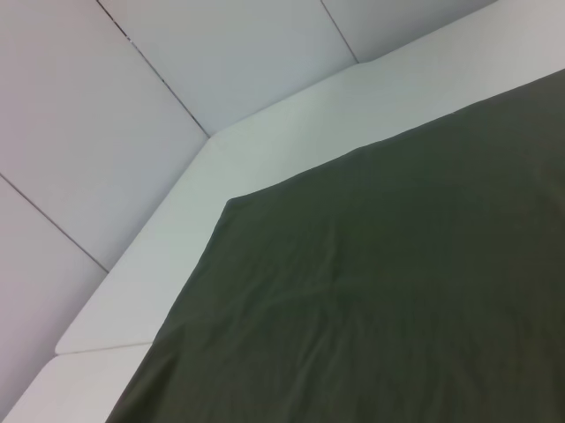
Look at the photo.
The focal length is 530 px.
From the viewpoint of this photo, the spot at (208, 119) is 116 cm away.
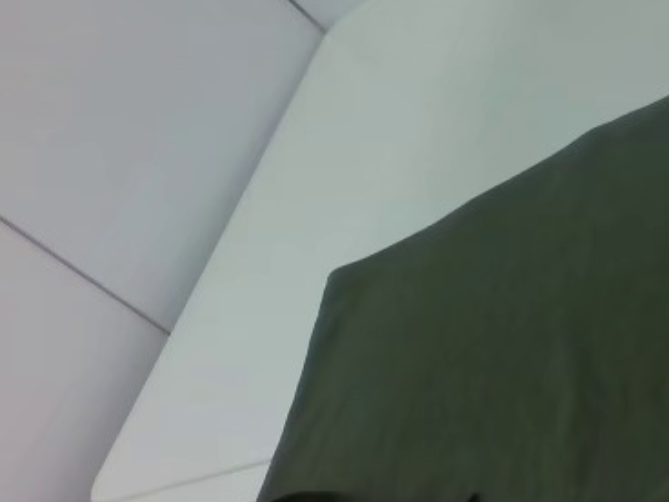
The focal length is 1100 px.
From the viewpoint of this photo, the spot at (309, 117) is 106 cm away.
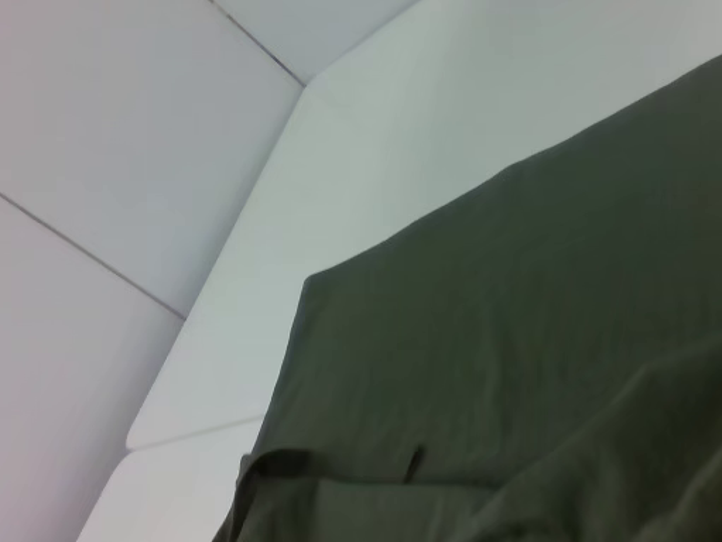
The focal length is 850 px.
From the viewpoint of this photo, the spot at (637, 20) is 62 cm away.
